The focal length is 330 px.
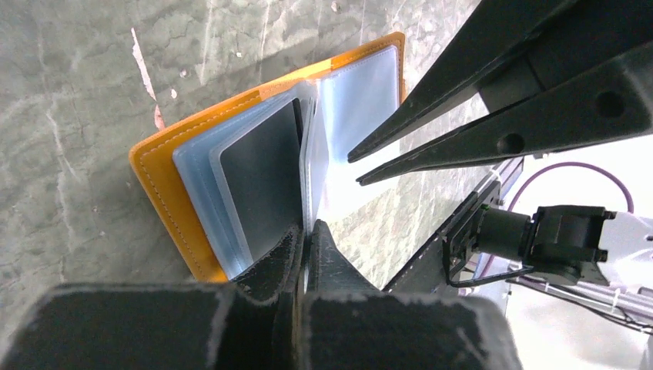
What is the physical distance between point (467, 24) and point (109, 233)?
151 mm

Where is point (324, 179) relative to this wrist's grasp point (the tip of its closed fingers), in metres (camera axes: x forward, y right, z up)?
(0.035, 0.005, 0.021)

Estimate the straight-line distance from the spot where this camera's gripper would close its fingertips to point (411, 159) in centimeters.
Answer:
5.4

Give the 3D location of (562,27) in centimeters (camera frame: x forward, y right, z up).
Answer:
(10.1, 7.3, 4.9)

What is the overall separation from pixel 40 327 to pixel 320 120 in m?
0.14

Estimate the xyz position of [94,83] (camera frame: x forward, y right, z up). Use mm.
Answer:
(111, -78, 35)

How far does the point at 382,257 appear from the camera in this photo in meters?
0.28

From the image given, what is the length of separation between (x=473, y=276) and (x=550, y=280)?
5.03 inches

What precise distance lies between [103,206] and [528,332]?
1.20 m

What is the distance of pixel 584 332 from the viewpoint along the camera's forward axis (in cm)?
88.8

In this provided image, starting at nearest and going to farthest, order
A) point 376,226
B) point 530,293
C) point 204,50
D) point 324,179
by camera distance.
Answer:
point 204,50 < point 324,179 < point 376,226 < point 530,293

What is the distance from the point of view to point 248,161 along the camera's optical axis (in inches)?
5.27

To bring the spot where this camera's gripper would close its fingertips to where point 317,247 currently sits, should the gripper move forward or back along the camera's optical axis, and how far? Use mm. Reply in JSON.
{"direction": "back", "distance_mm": 44}

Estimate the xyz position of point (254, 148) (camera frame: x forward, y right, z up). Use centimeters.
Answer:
(13.4, -2.9, 1.6)

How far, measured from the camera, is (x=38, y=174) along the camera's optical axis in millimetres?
104

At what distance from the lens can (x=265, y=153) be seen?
0.458 feet

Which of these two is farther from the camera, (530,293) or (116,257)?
(530,293)

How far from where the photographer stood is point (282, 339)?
0.05m

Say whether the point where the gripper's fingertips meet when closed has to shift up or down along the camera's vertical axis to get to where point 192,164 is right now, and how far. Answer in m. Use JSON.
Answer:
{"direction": "up", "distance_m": 0.026}

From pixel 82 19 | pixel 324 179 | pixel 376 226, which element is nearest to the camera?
pixel 82 19

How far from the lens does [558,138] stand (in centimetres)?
10.5

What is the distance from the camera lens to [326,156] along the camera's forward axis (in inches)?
6.99

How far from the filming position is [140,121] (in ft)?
0.41

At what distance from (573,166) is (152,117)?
71.2cm

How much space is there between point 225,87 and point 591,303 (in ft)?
2.60

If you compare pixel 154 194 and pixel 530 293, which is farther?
pixel 530 293

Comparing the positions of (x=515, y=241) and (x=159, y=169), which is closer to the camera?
(x=159, y=169)
